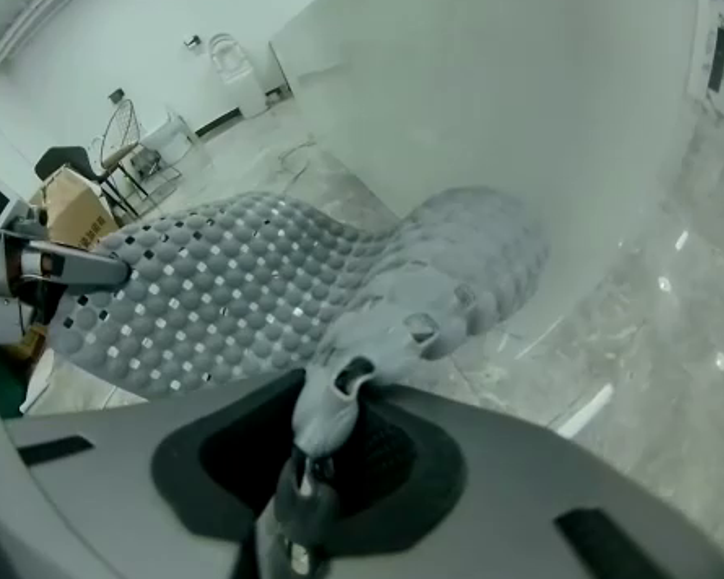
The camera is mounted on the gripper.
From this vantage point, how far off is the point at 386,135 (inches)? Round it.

About 18 in

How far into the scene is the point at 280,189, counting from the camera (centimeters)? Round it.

About 94 cm

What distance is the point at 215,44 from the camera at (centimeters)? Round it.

About 151 cm

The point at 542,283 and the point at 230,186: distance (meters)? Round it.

About 1.35 m

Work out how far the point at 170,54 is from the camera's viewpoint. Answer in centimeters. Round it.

About 145 cm

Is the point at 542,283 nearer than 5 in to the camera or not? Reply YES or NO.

NO

